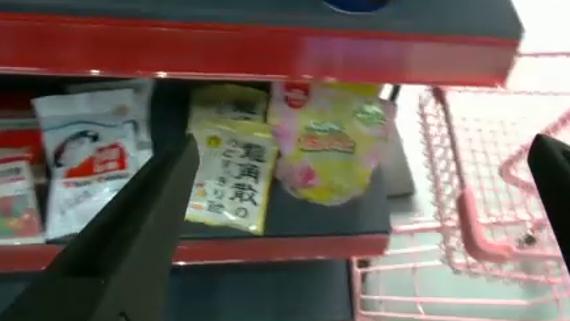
The camera is separated from pixel (53,309) by 0.072 m.
The camera depth at pixel (384,33) is 0.311 m.
Pixel (384,33) and pixel (33,117) sit about 0.621 m from each other.
Judging by eye, pixel (456,158) is 0.509 m from the camera.
The estimated depth of pixel (273,294) from the camera is 1.014 m.
The distance separating pixel (273,294) and pixel (19,80) is roughly 0.661 m.
